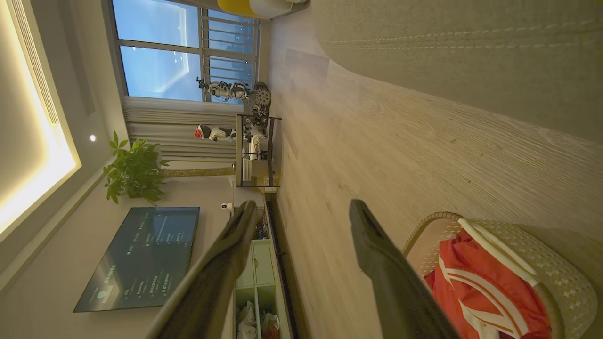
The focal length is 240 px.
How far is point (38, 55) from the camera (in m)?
2.342
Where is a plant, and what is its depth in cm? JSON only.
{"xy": [134, 173], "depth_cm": 325.2}
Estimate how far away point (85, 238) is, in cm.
258.2
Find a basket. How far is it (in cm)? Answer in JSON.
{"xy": [562, 286], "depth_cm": 26.9}
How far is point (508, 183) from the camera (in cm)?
42.4
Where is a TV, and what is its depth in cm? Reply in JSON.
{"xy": [139, 274], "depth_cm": 221.5}
